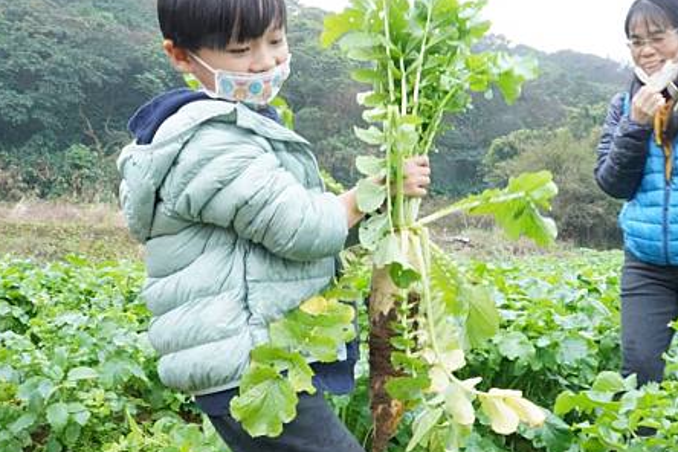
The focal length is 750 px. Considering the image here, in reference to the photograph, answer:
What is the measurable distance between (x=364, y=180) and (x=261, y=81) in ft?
1.00

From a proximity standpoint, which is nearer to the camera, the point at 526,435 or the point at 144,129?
the point at 144,129

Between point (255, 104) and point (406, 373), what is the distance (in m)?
0.71

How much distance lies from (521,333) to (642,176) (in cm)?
73

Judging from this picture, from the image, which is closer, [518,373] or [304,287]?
[304,287]

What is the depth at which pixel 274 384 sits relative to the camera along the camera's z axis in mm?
1410

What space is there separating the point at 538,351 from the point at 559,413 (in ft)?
2.86

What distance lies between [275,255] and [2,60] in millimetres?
28873

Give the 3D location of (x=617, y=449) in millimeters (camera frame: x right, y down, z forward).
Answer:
(701, 562, 1830)

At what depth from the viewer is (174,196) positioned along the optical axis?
152 cm

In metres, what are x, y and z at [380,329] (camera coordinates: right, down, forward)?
(0.10, 0.24, 1.76)

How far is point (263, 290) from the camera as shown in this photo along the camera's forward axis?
1558mm

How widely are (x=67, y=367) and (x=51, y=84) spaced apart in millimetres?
27167

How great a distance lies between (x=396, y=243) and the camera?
63.8 inches

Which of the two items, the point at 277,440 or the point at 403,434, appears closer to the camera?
the point at 277,440

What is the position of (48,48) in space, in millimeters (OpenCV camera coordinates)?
(-10667, -6512, 28490)

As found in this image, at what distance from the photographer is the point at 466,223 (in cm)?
2465

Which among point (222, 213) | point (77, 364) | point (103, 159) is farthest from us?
point (103, 159)

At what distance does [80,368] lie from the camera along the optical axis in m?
3.06

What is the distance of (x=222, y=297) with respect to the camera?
5.01 ft

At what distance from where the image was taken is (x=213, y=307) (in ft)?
4.96

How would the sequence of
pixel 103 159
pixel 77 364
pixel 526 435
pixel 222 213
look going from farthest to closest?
1. pixel 103 159
2. pixel 77 364
3. pixel 526 435
4. pixel 222 213

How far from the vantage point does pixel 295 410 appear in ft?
4.73
